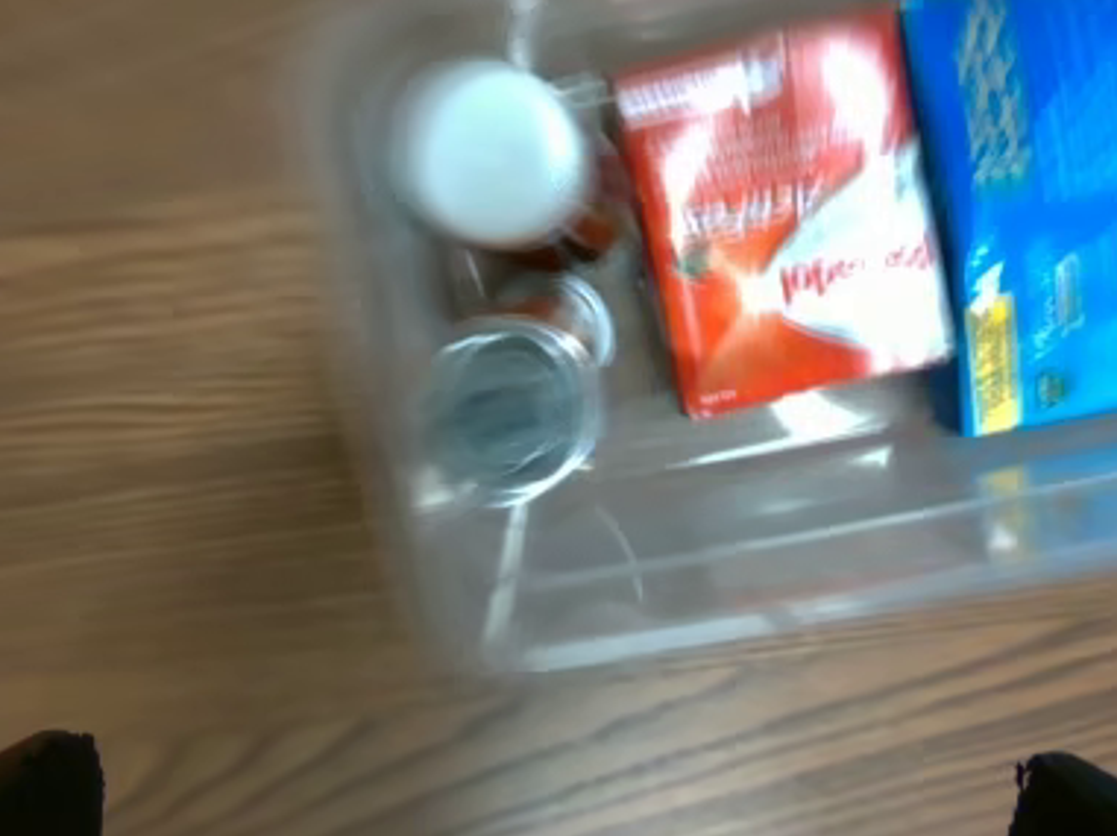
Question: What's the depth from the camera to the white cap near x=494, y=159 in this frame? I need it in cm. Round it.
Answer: 15 cm

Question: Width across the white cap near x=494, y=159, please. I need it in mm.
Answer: 32 mm

